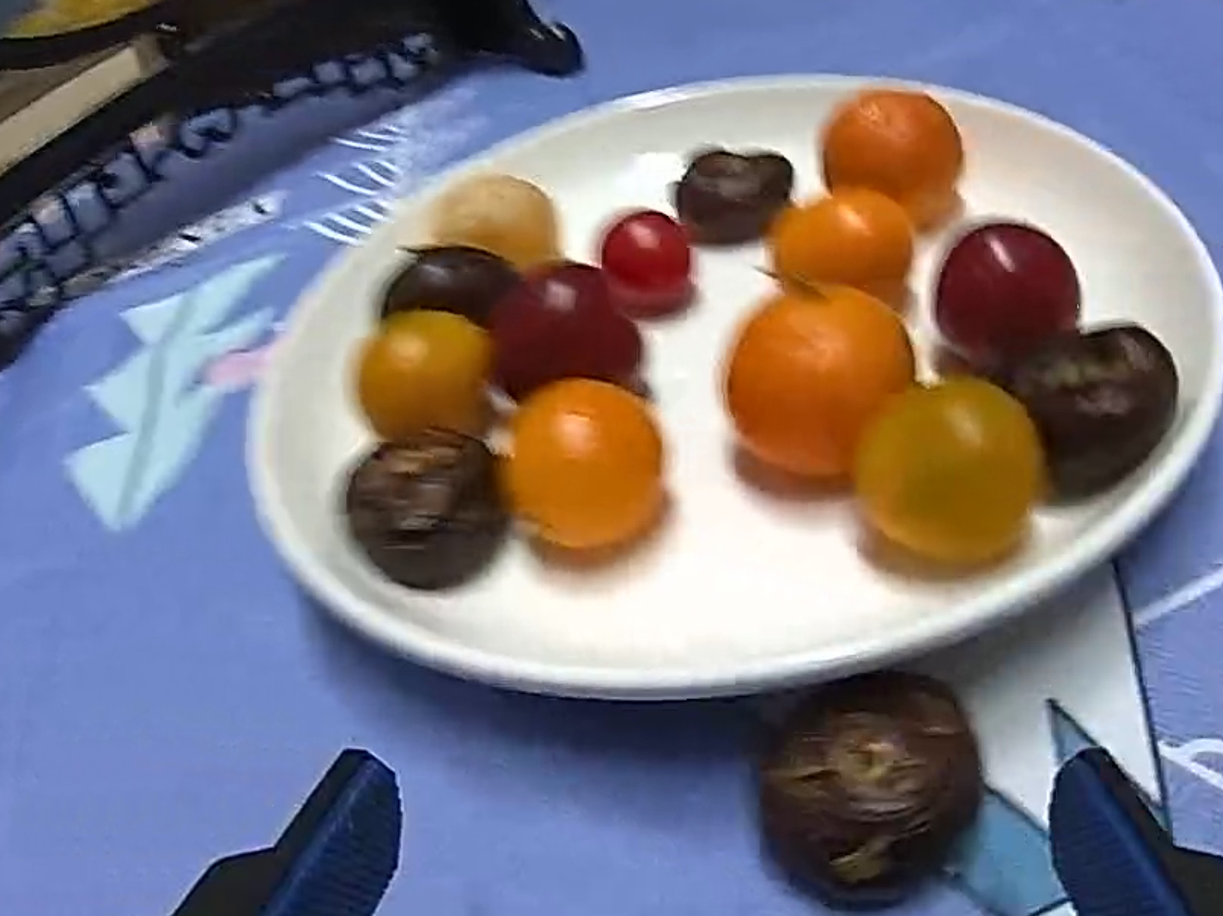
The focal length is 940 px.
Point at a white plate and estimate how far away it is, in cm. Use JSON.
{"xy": [748, 591], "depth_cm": 19.6}
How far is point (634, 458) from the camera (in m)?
0.195
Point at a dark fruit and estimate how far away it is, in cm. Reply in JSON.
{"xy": [427, 509], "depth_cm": 19.5}
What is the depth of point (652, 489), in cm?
20.0
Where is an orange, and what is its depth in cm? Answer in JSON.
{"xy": [815, 357], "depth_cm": 19.0}
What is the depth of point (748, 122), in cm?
31.7
